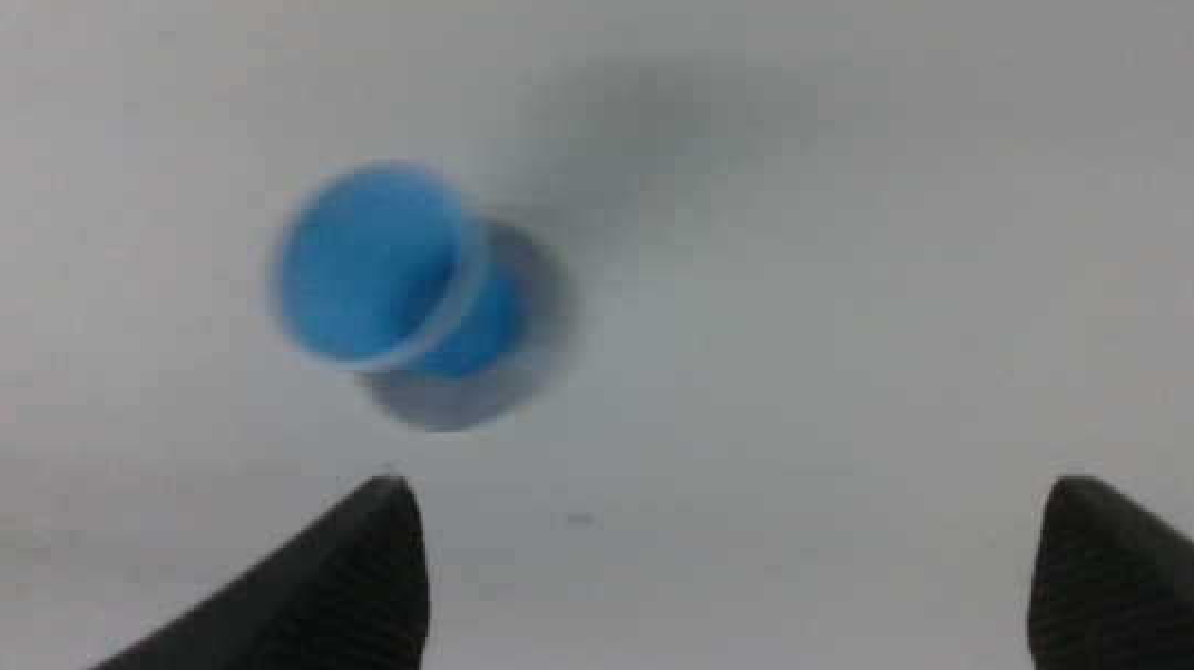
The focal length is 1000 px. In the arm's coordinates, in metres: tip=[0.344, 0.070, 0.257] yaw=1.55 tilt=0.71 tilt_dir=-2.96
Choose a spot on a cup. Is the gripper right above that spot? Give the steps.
Cup: at (377, 286)
Where the gripper would land: (815, 626)
Error right in the image ≈ -0.149 m
Error up in the image ≈ 0.117 m
Image right, in the arm's axes = (cos(yaw), sin(yaw)) = (cos(1.55), sin(1.55)) = (0.021, 1.000)
Image up, in the arm's axes = (-sin(yaw), cos(yaw)) = (-1.000, 0.021)
Move = error right * image right + error up * image up = -0.149 * (0.021, 1.000) + 0.117 * (-1.000, 0.021) = (-0.120, -0.147) m
Goal = tip + move = (0.344, 0.070) + (-0.120, -0.147) = (0.224, -0.077) m
Length of the move = sqrt((-0.120)^2 + (-0.147)^2) = 0.190 m
Lined up (within 0.02 m)? 0.190 >= 0.02, so no
